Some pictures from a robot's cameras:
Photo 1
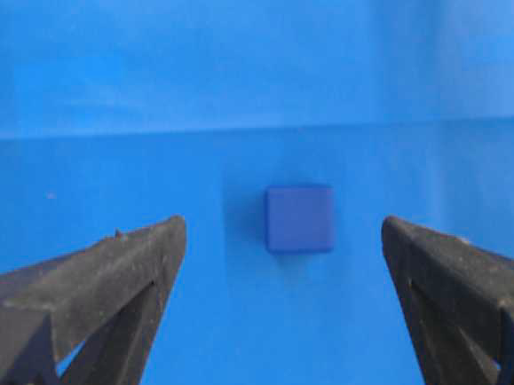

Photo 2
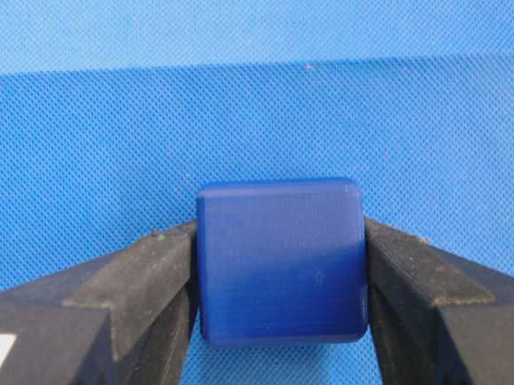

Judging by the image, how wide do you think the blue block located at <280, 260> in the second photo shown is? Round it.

Just about 4 centimetres.

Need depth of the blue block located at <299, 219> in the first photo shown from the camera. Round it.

The blue block located at <299, 219> in the first photo shown sits about 34 centimetres away.

